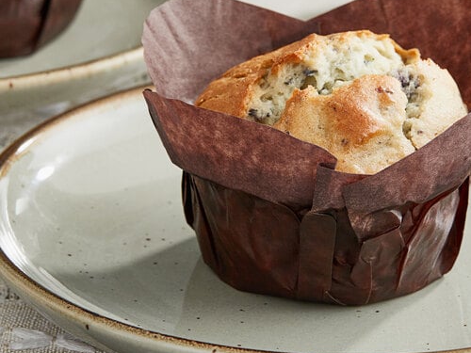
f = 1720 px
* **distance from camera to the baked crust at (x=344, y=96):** 16.8 in
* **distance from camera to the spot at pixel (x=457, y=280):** 17.2 in
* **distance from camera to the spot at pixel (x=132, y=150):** 19.4 in
